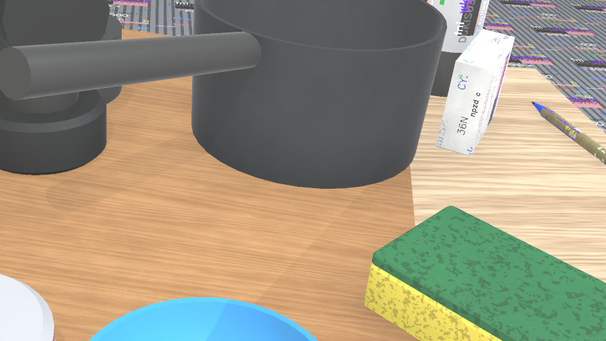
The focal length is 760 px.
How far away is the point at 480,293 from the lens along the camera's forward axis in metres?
0.356

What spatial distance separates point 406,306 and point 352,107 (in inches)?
5.54

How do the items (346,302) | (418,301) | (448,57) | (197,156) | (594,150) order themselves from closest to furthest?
(418,301) → (346,302) → (197,156) → (594,150) → (448,57)

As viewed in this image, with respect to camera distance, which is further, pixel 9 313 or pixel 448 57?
pixel 448 57

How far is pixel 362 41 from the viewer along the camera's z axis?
1.963 ft

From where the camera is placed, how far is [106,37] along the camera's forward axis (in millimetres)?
541

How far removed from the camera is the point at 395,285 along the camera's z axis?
36.9 cm

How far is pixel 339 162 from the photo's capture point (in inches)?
18.91

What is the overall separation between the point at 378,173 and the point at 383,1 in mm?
152

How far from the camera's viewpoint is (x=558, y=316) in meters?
0.348

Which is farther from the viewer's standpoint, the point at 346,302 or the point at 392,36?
the point at 392,36

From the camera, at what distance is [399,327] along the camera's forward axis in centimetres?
37.6

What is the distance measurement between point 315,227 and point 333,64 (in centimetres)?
9.6

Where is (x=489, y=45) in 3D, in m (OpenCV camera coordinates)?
(0.139, -0.093, 0.566)

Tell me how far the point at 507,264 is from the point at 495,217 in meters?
0.109

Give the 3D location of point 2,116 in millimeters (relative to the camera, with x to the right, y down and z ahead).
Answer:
(-177, -32, 447)

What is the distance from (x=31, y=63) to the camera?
1.007 feet
